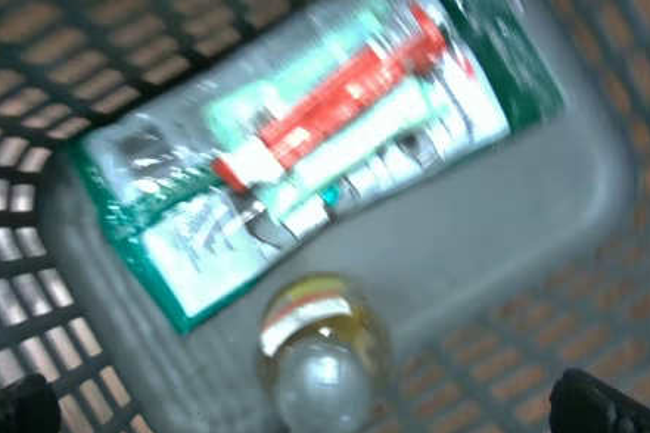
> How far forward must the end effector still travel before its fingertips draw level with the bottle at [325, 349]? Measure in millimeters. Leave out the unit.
52
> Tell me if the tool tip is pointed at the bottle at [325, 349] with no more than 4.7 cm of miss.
Yes.
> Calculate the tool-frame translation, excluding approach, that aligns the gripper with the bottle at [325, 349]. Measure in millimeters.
right 7, down 31
